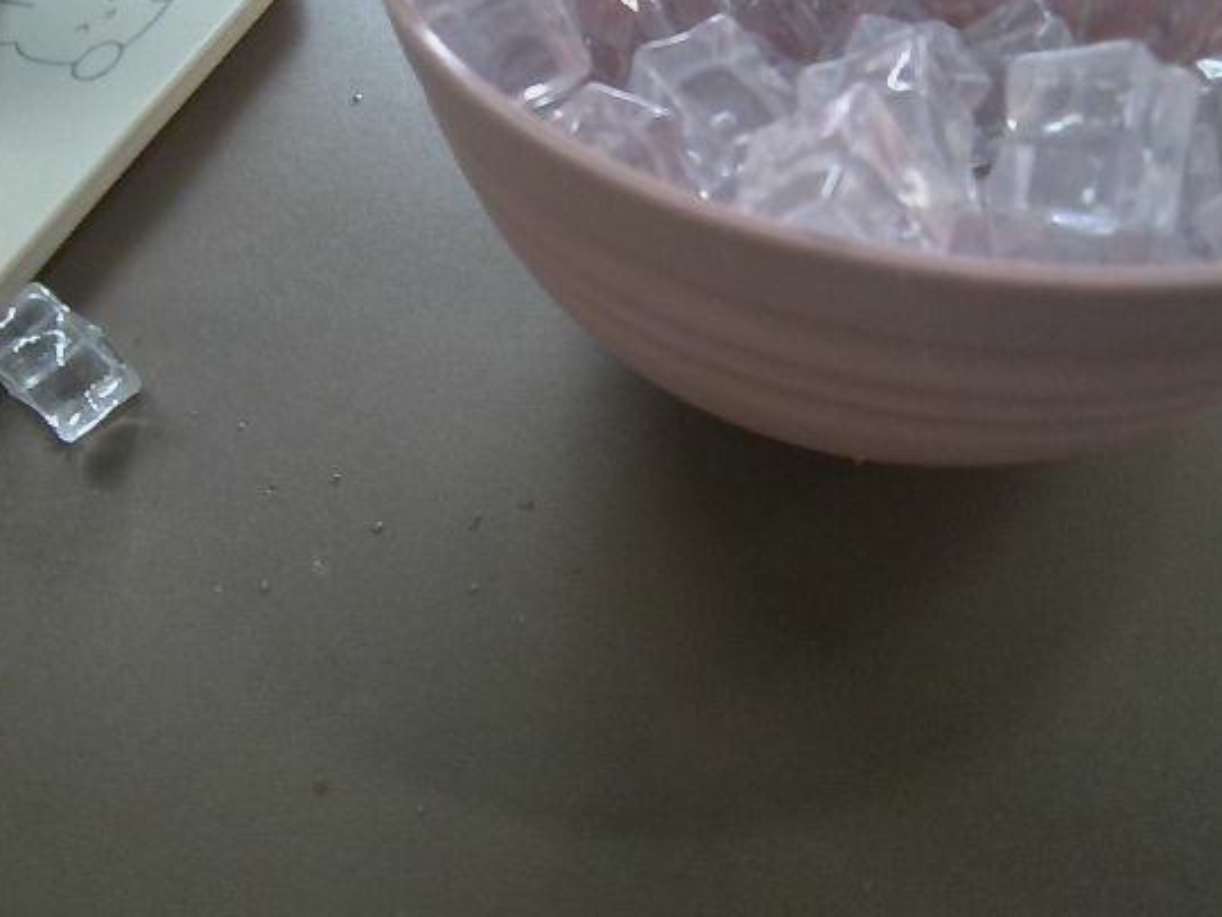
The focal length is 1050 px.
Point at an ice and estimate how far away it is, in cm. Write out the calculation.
Location: (53, 362)
Edges: (7, 310), (104, 414)
Size in pixels = sqrt((104 - 7)**2 + (414 - 310)**2) = 142 px
Real size ~ 2.9 cm
Distance = focal length * real size / size in pixels = 1050 * 2.9 / 142 = 21.4 cm
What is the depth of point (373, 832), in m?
0.173
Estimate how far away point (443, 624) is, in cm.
19.6
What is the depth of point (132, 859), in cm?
17.1
